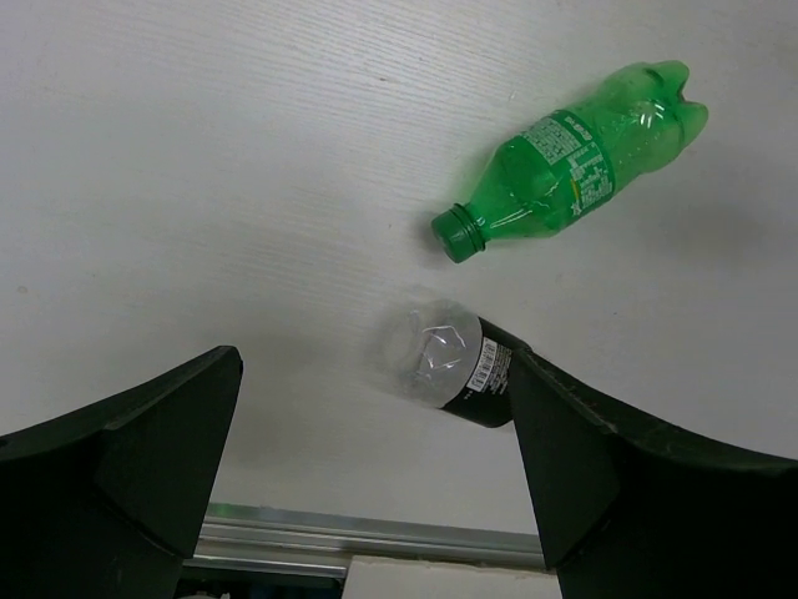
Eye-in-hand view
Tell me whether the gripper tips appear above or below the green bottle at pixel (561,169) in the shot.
Below.

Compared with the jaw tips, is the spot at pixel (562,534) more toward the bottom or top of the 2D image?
Bottom.

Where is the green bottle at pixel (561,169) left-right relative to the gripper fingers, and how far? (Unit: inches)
Right: 3.7in.

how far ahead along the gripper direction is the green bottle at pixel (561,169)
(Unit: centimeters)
13.4cm.

